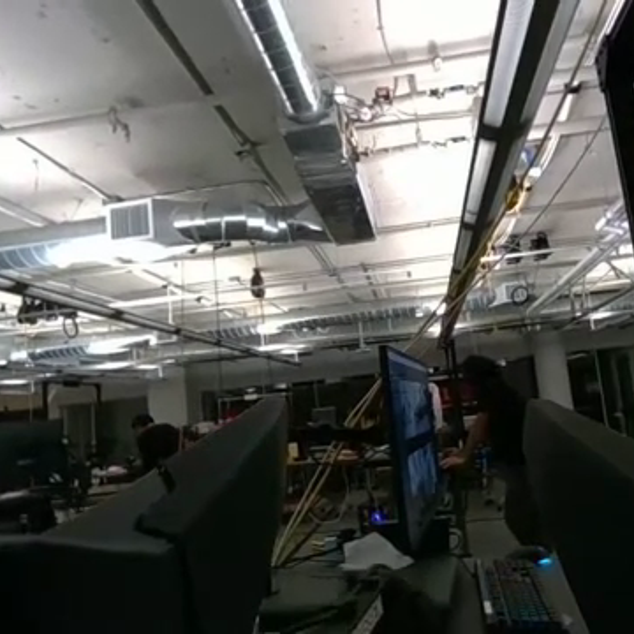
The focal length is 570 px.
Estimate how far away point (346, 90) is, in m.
2.96
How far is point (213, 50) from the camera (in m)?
2.65
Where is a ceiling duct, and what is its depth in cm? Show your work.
Position in the image: (317, 131)
Endpoints: (282, 128), (333, 109)
Apparent span = sqrt((333 - 282)^2 + (128 - 109)^2) = 54 px
True span ≈ 25.7 cm
Depth = focal length * true span / apparent span = 570 * 25.7 / 54 = 271.3 cm
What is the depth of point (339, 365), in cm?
556.0
